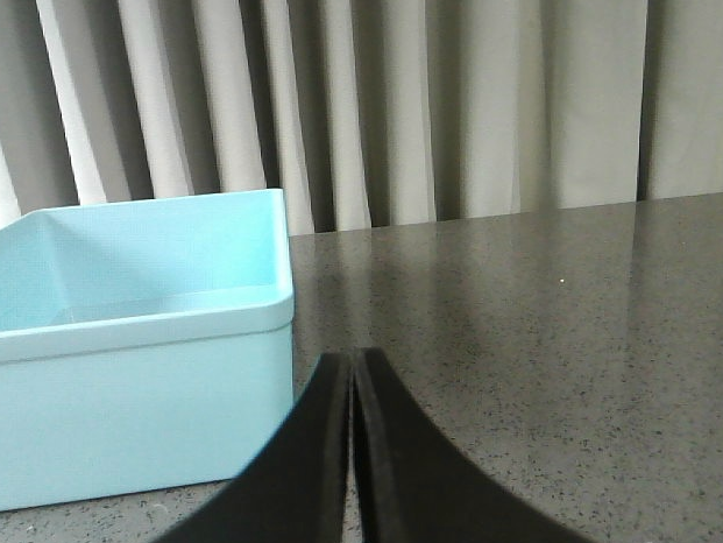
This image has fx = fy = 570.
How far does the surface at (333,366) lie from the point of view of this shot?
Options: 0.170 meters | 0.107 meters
0.107 meters

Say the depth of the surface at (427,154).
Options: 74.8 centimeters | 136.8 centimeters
74.8 centimeters

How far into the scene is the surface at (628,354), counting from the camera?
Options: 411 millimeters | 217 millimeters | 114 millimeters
411 millimeters

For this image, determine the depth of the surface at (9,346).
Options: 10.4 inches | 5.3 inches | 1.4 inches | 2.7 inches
10.4 inches

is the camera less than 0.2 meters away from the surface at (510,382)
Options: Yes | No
No

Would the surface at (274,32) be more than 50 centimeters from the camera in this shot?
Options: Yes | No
Yes

